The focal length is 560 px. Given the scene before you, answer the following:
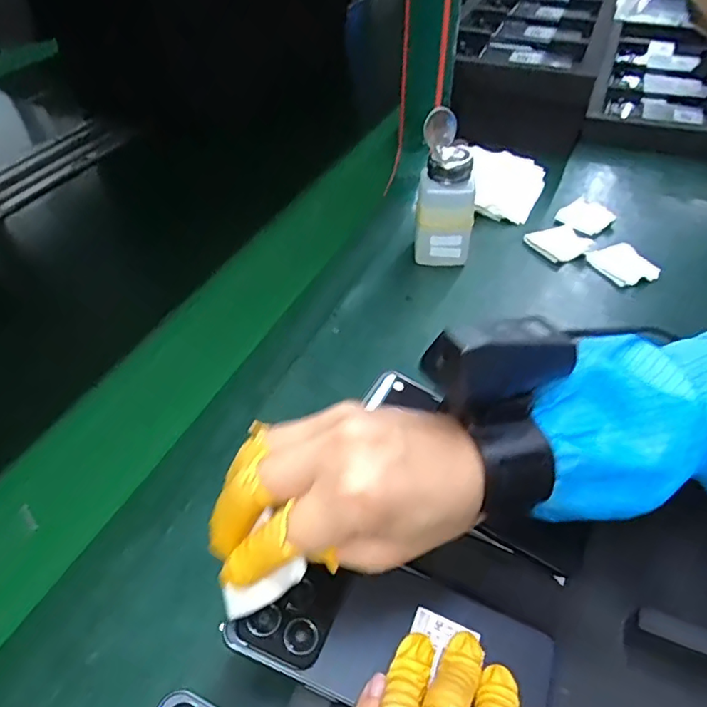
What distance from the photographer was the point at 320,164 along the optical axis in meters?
1.079

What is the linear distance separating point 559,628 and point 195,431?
271mm

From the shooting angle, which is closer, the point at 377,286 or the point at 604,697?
the point at 604,697

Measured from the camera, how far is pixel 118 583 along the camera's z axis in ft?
1.103

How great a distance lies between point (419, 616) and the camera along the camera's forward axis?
285 mm

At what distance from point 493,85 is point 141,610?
2.214ft

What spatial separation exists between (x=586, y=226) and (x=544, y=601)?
427mm

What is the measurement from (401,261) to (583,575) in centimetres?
34.2

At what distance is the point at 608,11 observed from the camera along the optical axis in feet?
3.004

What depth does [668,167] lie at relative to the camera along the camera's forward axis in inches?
27.80

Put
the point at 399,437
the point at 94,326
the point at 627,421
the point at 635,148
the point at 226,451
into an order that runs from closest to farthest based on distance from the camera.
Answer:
the point at 399,437 → the point at 627,421 → the point at 226,451 → the point at 635,148 → the point at 94,326

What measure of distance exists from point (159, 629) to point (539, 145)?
67.1 centimetres

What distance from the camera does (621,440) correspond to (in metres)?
0.261

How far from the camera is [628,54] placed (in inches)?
37.10

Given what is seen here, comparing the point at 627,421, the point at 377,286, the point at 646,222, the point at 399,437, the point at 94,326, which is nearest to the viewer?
the point at 399,437

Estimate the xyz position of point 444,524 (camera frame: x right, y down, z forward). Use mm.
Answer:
(38, 73, 233)

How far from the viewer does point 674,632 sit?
10.95 inches

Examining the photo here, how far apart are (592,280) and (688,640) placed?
34.9 centimetres

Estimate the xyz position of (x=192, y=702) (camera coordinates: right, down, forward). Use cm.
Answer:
(-7.2, 15.5, 23.7)

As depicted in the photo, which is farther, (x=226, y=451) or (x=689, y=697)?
(x=226, y=451)

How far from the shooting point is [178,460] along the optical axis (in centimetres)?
39.5

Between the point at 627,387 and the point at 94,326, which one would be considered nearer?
the point at 627,387

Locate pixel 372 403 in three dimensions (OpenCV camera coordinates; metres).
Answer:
(0.013, 0.035, 0.383)
